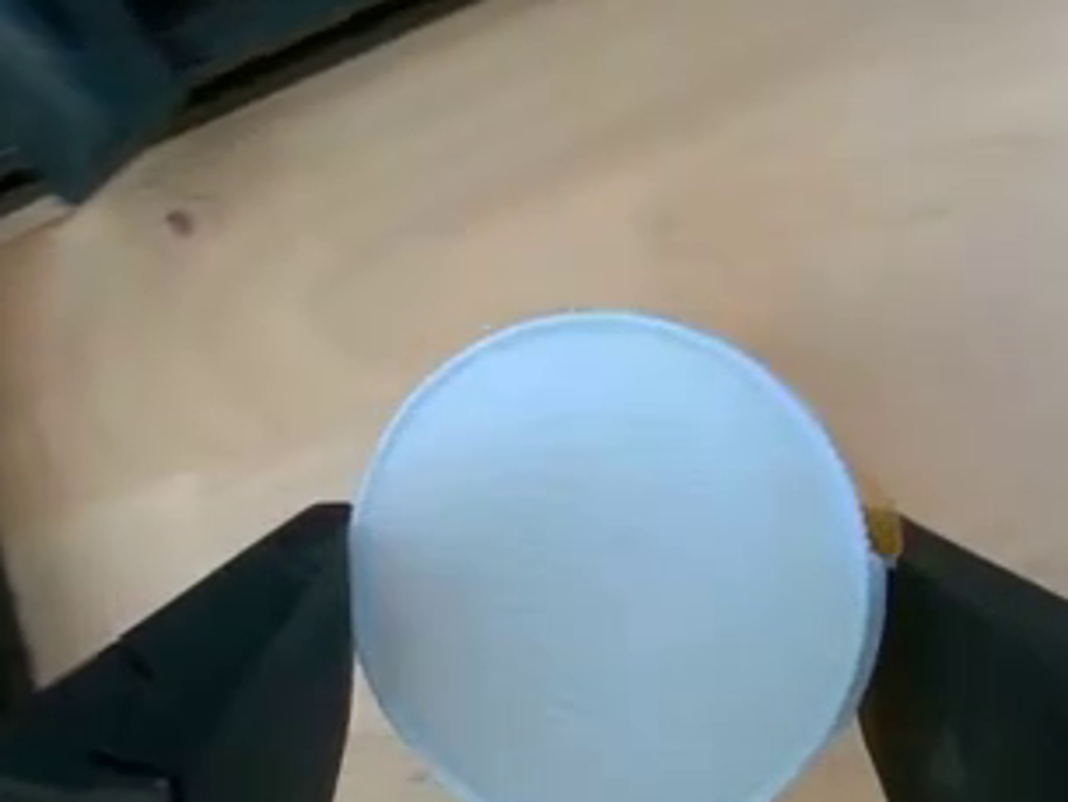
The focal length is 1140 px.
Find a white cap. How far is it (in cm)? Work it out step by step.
Pixel: (618, 579)
Edge pixels: (419, 389), (800, 770)
Span in pixels = √((800 − 419)² + (770 − 389)²) = 539 px
True span ≈ 4.4 cm
Depth = focal length × true span / span in pixels = 1140 × 4.4 / 539 = 9.3 cm
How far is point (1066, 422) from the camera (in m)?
0.145
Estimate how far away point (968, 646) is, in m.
0.082
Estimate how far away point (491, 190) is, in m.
0.168
